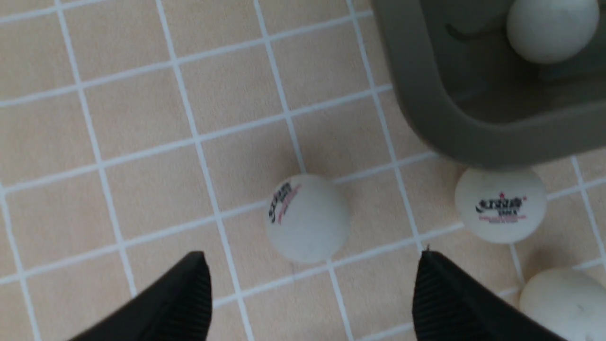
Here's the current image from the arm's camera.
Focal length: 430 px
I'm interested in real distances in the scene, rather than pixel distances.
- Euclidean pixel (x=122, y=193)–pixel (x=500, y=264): 7.8 in
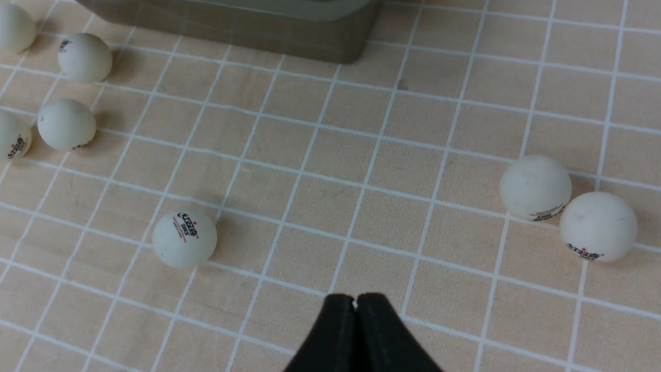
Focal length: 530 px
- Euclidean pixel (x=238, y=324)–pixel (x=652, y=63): 12.8 in
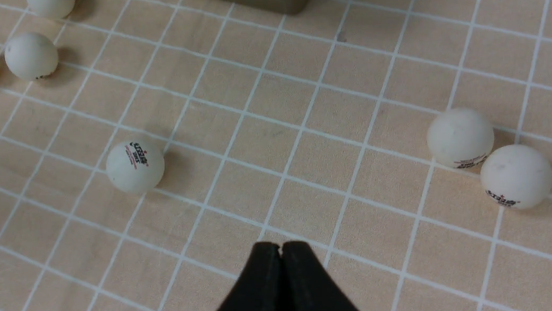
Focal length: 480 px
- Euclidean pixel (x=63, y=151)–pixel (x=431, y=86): 11.4 in
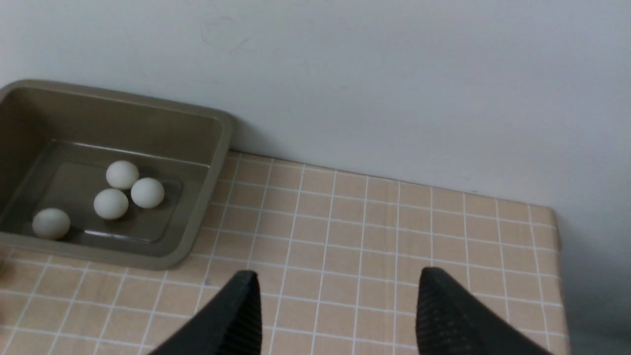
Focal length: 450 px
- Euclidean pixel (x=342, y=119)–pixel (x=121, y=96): 11.3 in
